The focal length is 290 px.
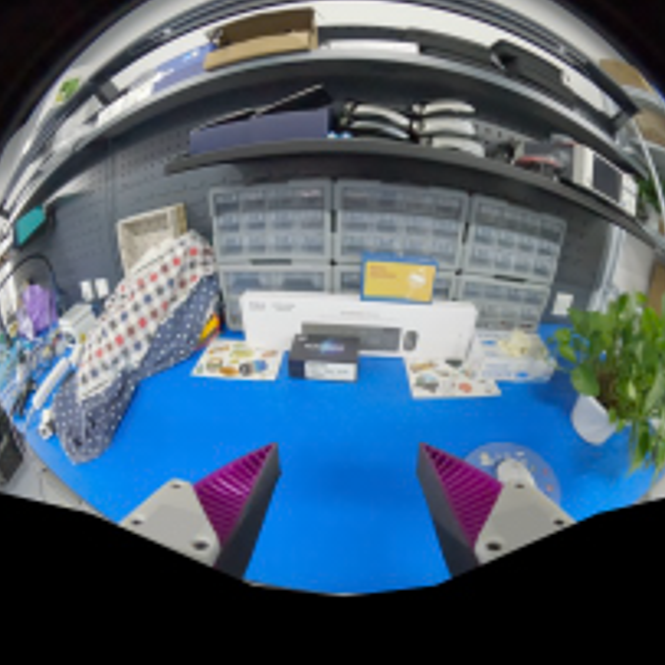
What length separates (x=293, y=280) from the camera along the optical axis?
651 millimetres

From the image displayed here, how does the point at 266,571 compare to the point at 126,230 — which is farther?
the point at 126,230

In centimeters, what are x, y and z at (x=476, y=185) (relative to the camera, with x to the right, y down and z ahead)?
(37.5, -39.2, 61.2)

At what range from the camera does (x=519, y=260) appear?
1.839ft

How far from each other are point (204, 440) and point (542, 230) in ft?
2.769

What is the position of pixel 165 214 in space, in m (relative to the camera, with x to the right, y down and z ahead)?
(-0.517, -0.362, 0.715)

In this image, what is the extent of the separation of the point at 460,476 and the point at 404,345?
0.543 meters

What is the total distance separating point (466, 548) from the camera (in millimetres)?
59

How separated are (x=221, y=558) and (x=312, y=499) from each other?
35.6 cm

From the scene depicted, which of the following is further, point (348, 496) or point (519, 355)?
point (519, 355)

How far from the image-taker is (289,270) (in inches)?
25.26

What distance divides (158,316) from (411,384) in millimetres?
590

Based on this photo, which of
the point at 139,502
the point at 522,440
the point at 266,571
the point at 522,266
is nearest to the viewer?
the point at 266,571

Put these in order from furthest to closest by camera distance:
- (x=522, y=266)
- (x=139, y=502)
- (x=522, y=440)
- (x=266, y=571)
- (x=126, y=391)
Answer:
(x=522, y=266) → (x=126, y=391) → (x=522, y=440) → (x=139, y=502) → (x=266, y=571)

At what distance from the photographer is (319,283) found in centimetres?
64.6

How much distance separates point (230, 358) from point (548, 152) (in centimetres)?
87.3

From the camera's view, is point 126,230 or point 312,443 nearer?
point 312,443

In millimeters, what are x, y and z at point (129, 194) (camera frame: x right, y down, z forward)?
(-698, -468, 694)

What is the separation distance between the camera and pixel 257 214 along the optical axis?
1.905ft

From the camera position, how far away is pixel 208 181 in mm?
682

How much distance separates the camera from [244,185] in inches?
21.24

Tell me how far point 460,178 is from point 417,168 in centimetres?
11.7

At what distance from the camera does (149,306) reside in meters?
0.558
